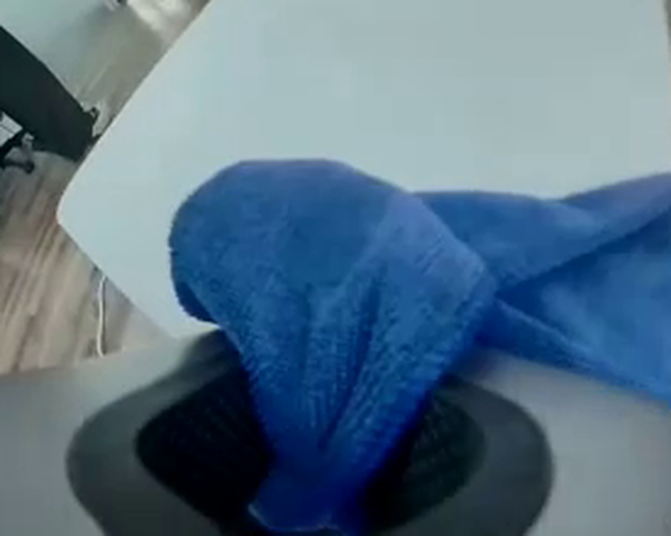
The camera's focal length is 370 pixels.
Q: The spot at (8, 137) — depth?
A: 165.6cm.
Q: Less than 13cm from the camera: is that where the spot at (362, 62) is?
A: No.
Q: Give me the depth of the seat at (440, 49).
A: 16.2cm.
